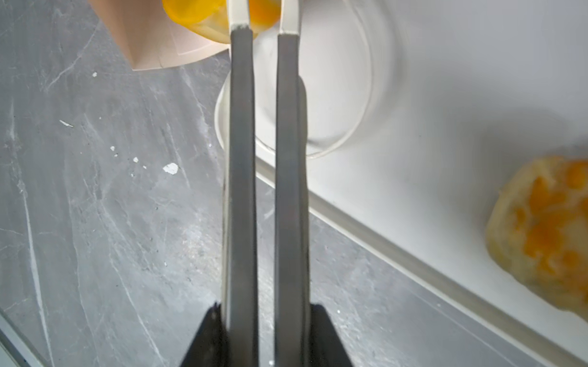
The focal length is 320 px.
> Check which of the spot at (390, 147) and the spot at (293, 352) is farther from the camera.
Of the spot at (390, 147) and the spot at (293, 352), the one with the larger depth is the spot at (390, 147).
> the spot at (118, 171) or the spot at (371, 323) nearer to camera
Of the spot at (118, 171) and the spot at (371, 323), the one in front from the camera's view is the spot at (371, 323).
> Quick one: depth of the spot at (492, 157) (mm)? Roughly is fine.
The range from the camera to the spot at (492, 157) is 190 mm.
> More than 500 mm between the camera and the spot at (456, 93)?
no
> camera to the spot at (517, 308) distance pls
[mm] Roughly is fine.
The camera depth at the spot at (517, 308) is 190 mm.
